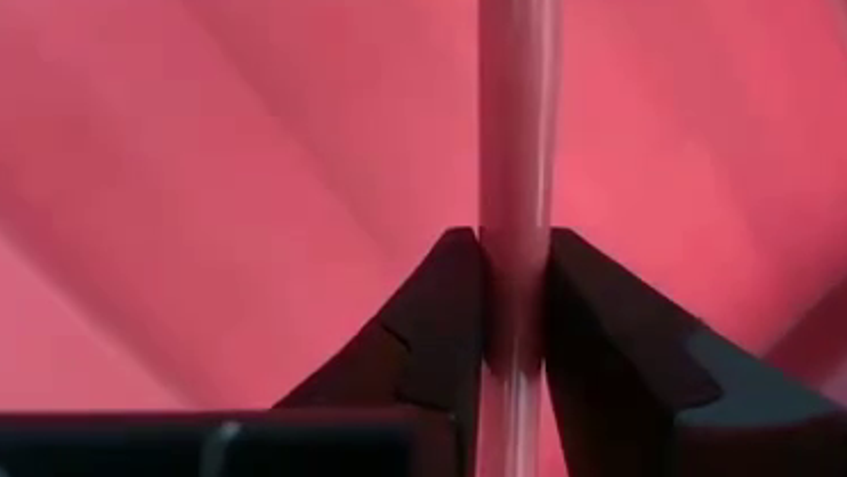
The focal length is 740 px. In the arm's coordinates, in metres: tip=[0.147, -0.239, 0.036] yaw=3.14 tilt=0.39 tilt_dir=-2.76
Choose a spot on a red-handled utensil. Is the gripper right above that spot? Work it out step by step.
Red-handled utensil: pixel (519, 106)
Spot straight below the gripper: (427, 180)
Offset right in the image ~ -0.007 m (measured parallel to the ground, though from here the point appears right of the landing spot)
Offset up in the image ~ 0.025 m
Image right, in the arm's axes = (cos(yaw), sin(yaw)) = (cos(3.14), sin(3.14)) = (-1.000, 0.002)
Image up, in the arm's axes = (-sin(yaw), cos(yaw)) = (-0.002, -1.000)
Move = offset right * image right + offset up * image up = -0.007 * (-1.000, 0.002) + 0.025 * (-0.002, -1.000) = (0.007, -0.025) m
Target = tip + move = (0.147, -0.239) + (0.007, -0.025) = (0.154, -0.264) m
Length of the move = sqrt(0.007**2 + (-0.025)**2) = 0.026 m
Lined up (within 0.02 m)? 0.026 >= 0.02, so no
